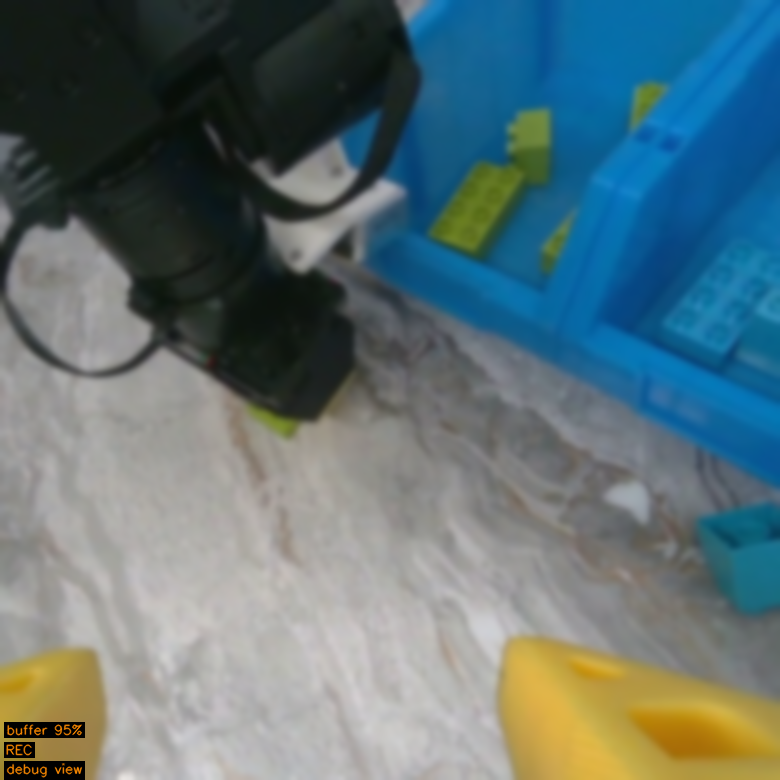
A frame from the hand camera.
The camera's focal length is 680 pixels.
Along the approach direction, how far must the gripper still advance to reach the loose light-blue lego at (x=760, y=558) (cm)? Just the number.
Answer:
14.7
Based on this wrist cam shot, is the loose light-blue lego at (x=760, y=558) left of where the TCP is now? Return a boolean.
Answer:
false
